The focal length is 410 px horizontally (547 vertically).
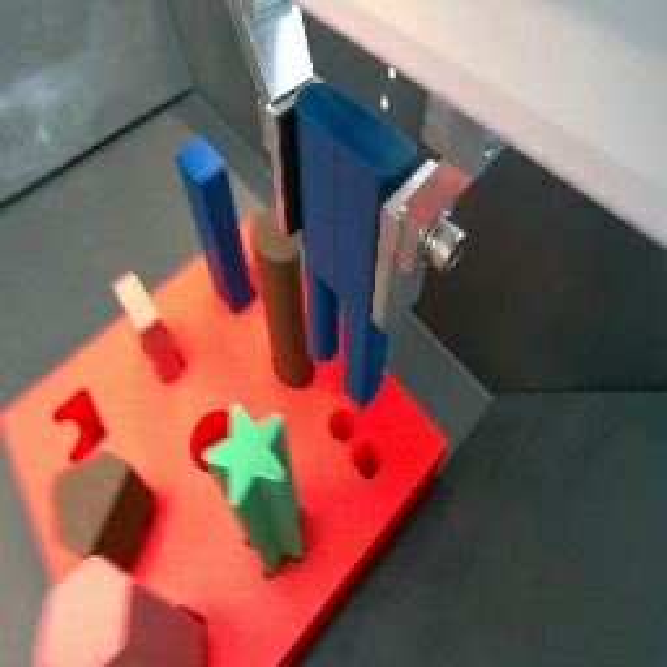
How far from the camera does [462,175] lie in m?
0.10

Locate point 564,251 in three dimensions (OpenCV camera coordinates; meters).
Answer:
(0.155, -0.040, 0.262)

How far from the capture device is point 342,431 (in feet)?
0.99

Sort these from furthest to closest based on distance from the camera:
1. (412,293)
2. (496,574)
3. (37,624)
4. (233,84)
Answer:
(233,84), (37,624), (496,574), (412,293)

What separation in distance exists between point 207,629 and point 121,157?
0.44 meters

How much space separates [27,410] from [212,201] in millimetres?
184

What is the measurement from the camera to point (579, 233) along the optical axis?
25.1cm

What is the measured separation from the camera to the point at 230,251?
0.29 meters

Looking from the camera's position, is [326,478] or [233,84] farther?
[233,84]

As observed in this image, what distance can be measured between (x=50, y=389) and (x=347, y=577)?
0.24 m

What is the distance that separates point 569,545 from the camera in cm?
20.5

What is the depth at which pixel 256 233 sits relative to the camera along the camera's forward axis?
22.5cm

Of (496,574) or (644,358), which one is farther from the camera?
(644,358)

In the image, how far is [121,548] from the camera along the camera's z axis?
228 mm

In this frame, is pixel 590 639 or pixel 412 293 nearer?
pixel 412 293

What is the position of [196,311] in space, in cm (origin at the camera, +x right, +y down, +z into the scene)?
(-10.5, -1.4, 33.0)

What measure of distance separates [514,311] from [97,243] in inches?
16.40

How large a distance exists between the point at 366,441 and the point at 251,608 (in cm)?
10.5

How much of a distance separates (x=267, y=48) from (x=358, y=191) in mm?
43

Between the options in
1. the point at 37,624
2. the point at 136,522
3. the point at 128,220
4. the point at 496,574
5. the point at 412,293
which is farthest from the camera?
the point at 128,220

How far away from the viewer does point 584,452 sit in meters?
0.24

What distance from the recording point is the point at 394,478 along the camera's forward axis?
26.6 centimetres

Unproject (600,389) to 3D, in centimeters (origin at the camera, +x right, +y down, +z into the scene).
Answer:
(18.6, 2.8, 27.3)
